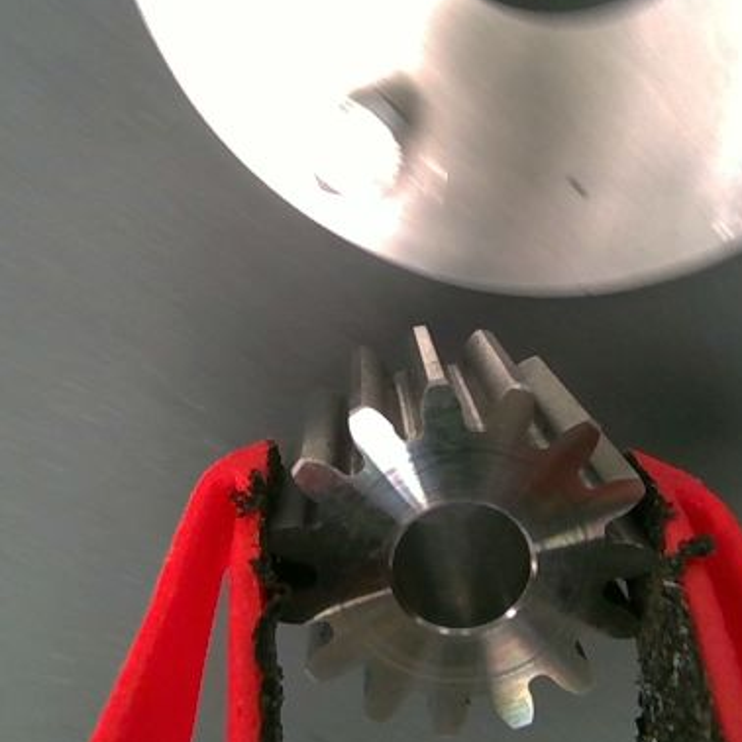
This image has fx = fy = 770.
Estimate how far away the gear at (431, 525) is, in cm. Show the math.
Actual size ≈ 3.8 cm
Edge pixels: (295, 484), (624, 583)
Size in pixels = √((624 − 295)² + (583 − 484)²) = 344 px
Depth = focal length × actual size ÷ size in pixels = 770 × 3.8 ÷ 344 = 8.5 cm
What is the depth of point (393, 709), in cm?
8.6
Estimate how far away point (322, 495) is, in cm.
8.0
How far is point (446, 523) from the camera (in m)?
0.080
